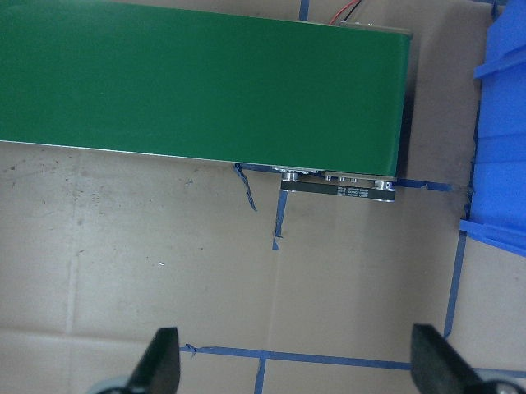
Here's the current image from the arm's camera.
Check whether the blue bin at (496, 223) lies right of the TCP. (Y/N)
Y

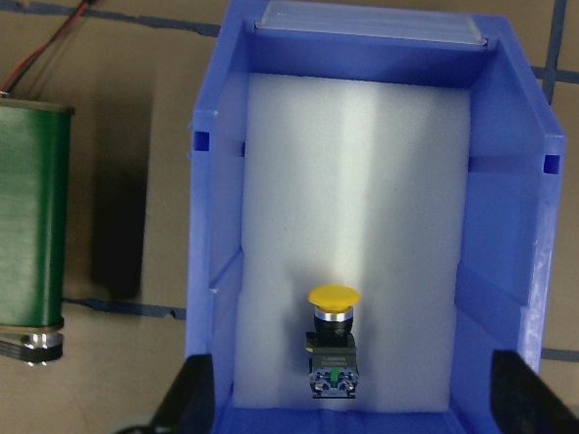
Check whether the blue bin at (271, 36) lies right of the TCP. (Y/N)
N

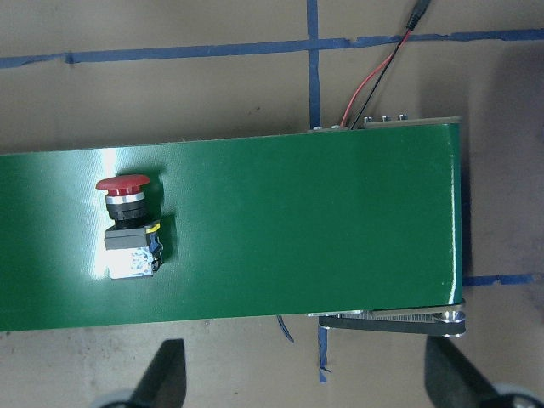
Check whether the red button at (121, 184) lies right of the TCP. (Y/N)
N

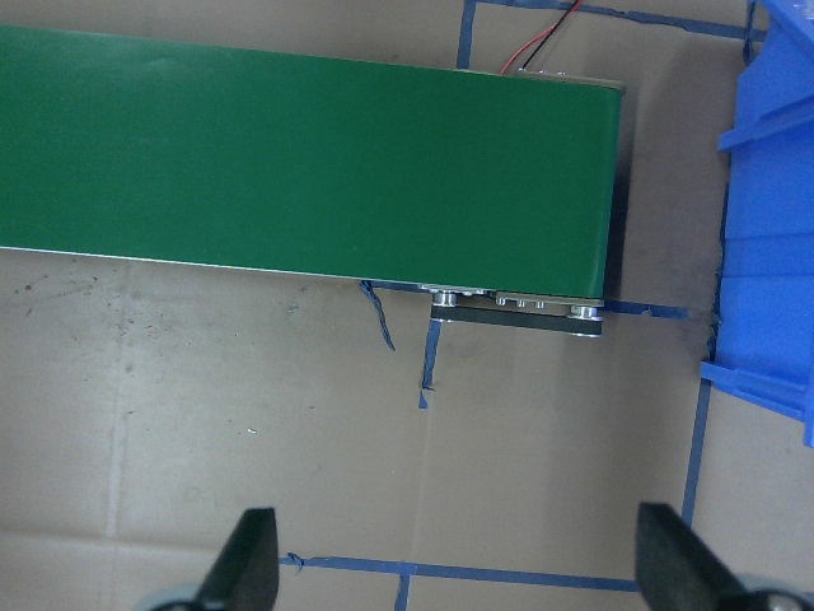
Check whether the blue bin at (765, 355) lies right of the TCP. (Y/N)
Y

